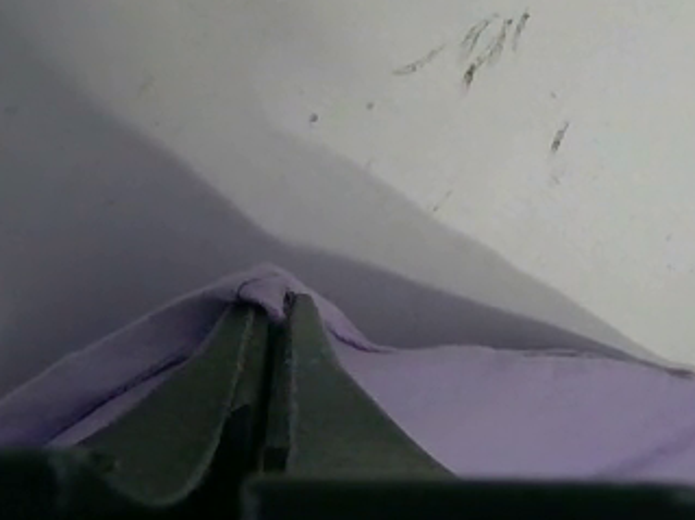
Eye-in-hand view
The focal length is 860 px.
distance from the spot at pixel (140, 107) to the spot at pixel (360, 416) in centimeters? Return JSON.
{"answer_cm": 11.1}

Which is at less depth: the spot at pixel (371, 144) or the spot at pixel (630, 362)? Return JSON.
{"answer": "spot at pixel (371, 144)"}

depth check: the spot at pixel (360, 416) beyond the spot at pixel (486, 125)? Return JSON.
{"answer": false}

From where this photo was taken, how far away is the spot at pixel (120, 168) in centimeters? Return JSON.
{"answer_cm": 18.5}

